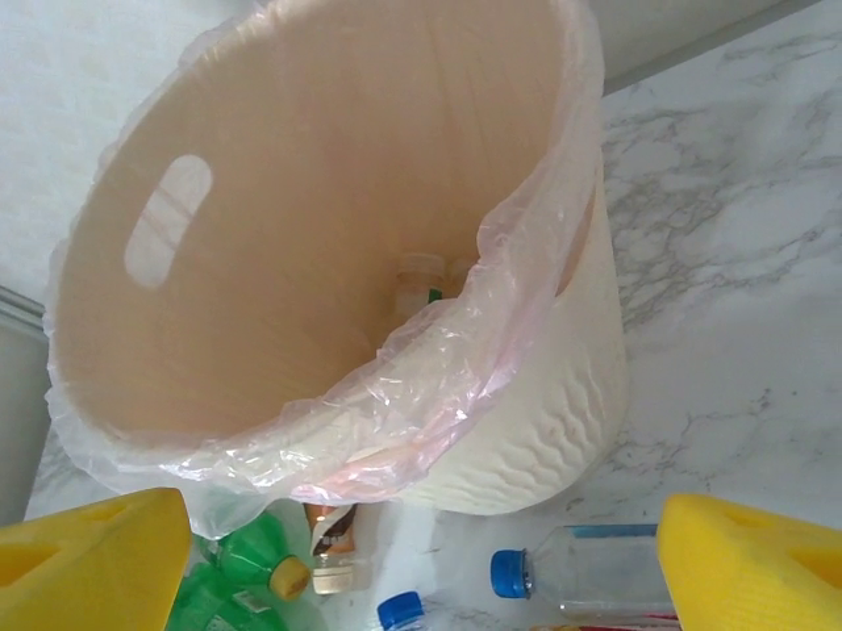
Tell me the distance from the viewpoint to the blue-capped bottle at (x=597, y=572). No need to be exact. 34 cm
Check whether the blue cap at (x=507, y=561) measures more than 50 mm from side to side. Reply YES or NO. NO
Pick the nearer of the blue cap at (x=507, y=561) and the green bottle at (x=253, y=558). the blue cap
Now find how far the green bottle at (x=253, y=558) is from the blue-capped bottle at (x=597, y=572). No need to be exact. 27 cm
